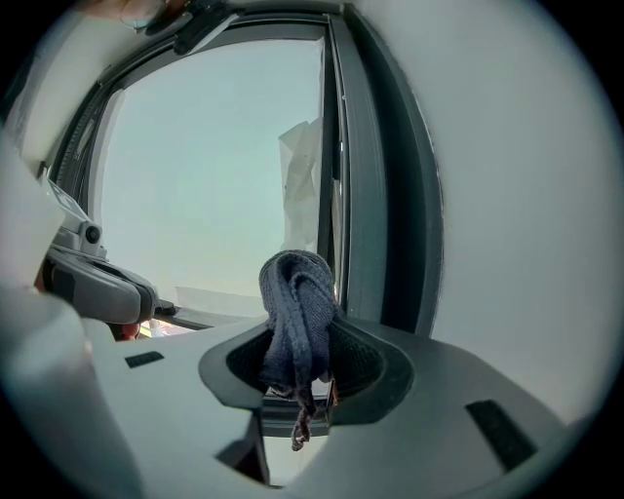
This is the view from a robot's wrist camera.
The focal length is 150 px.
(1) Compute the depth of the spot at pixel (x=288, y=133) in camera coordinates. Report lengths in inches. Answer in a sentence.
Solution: By my estimate, the spot at pixel (x=288, y=133) is 9.2 inches from the camera.
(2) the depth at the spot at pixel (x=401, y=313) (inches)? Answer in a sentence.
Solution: Looking through the camera, the spot at pixel (x=401, y=313) is about 4.2 inches away.
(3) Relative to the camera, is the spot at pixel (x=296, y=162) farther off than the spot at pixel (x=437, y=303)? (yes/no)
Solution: yes
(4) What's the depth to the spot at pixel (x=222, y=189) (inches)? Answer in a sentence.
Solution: The spot at pixel (x=222, y=189) has a depth from the camera of 10.2 inches.
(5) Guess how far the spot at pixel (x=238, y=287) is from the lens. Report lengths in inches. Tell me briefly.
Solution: The depth of the spot at pixel (x=238, y=287) is 11.4 inches.
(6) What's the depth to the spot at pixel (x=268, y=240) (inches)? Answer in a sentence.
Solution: The spot at pixel (x=268, y=240) appears at a camera distance of 10.9 inches.
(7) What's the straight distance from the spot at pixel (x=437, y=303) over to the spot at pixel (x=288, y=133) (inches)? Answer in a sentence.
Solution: The Euclidean distance from the spot at pixel (x=437, y=303) to the spot at pixel (x=288, y=133) measures 12.8 inches.
